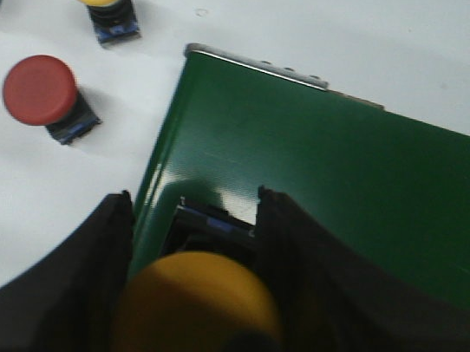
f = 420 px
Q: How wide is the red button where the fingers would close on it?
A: Best guess: 3.8 centimetres.
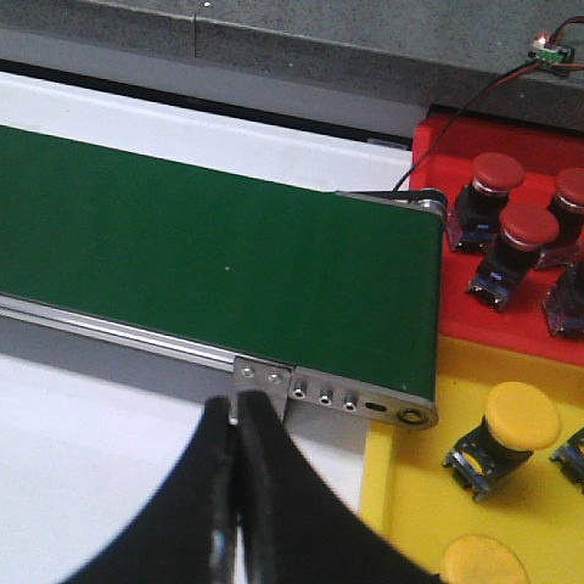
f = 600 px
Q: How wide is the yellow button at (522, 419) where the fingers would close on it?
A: Best guess: 3.6 centimetres.
